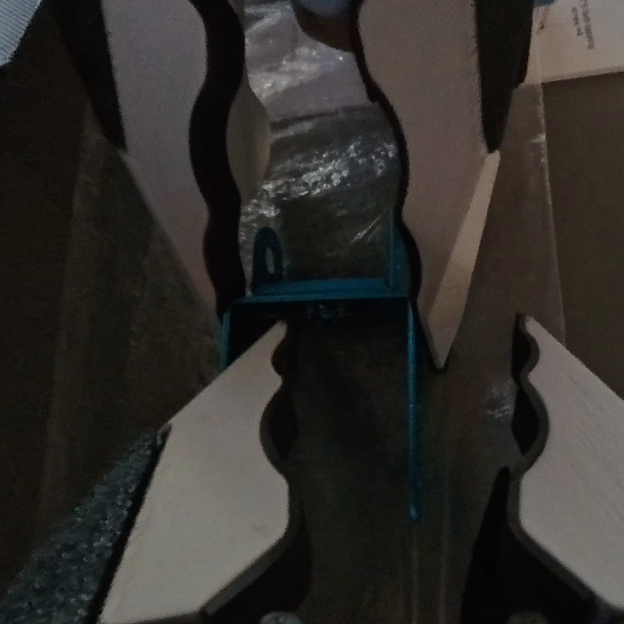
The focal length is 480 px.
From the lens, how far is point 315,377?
162 millimetres

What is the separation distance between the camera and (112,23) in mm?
126

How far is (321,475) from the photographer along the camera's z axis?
150 millimetres

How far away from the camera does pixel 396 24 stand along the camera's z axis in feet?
0.347

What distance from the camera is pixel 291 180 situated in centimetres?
18.9

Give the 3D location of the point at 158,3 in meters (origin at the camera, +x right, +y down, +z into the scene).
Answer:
(-0.030, -0.065, 0.121)

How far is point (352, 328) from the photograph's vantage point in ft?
0.535

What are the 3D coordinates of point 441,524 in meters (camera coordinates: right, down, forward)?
(0.041, 0.066, 0.134)

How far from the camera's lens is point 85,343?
7.51 inches

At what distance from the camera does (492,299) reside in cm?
15.2

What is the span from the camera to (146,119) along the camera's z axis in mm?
133
